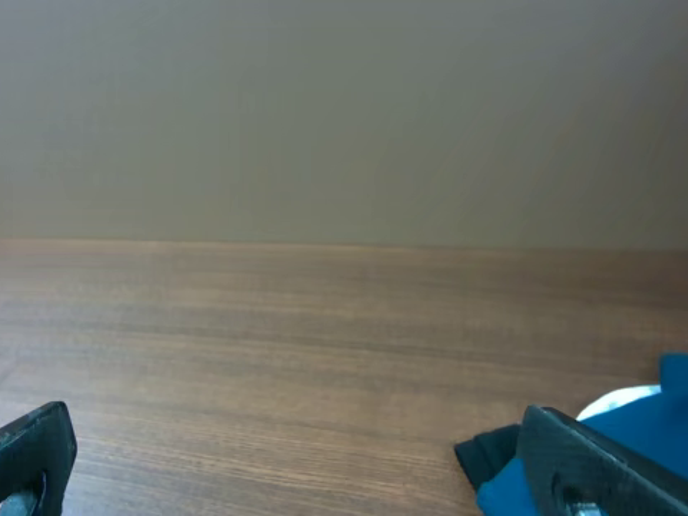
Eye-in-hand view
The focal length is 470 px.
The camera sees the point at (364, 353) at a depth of 42.7 cm.
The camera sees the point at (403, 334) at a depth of 45.2 cm.
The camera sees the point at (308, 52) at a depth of 53.5 cm.
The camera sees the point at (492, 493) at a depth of 28.2 cm.
